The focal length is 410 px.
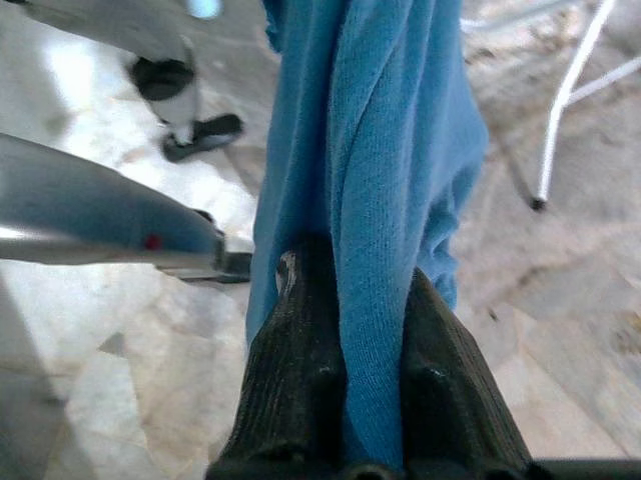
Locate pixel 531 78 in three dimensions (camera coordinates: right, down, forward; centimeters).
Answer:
(53.1, -39.5, 102.0)

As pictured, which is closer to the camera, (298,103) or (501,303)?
(298,103)

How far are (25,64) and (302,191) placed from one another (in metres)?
1.165

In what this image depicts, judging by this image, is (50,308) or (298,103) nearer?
(298,103)

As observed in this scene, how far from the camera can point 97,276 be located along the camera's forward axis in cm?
87.4

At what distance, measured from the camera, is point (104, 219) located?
1.110ft

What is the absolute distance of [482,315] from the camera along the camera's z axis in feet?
3.020

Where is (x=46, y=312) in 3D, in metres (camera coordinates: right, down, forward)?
(-0.577, 0.162, 0.862)

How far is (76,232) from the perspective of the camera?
1.037 feet

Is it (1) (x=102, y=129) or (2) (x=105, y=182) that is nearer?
(2) (x=105, y=182)

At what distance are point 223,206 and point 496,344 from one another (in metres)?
0.685

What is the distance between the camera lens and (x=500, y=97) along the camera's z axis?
1006 millimetres

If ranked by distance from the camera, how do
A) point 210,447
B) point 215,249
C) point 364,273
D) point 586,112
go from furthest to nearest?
point 586,112, point 210,447, point 215,249, point 364,273

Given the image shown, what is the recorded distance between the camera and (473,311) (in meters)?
0.921

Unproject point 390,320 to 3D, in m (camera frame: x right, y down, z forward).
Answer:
(0.010, 0.013, 0.060)

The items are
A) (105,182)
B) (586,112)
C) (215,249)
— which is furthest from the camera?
(586,112)

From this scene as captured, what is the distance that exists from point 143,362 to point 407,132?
3.021 feet

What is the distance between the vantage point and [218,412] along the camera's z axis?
33.47 inches

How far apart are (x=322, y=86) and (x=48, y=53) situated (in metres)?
1.158

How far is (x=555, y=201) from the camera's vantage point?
3.195ft

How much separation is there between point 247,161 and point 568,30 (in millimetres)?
889

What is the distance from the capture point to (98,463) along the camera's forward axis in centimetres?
83.5

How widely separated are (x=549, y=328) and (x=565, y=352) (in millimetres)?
64
